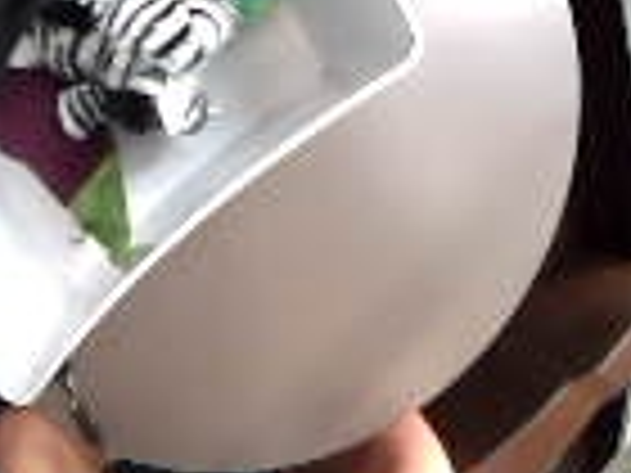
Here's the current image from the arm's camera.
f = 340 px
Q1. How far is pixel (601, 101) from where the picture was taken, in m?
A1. Roughly 0.875 meters from the viewpoint.

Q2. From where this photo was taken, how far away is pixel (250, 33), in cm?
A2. Somewhere near 27.7 centimeters.

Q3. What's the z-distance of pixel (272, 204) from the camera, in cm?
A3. Looks like 33.7 centimeters.

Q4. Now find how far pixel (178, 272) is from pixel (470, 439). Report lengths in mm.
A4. Close to 834 millimeters.

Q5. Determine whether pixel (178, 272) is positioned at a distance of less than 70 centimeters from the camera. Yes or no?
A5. yes

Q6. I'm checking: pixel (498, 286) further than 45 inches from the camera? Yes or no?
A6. no

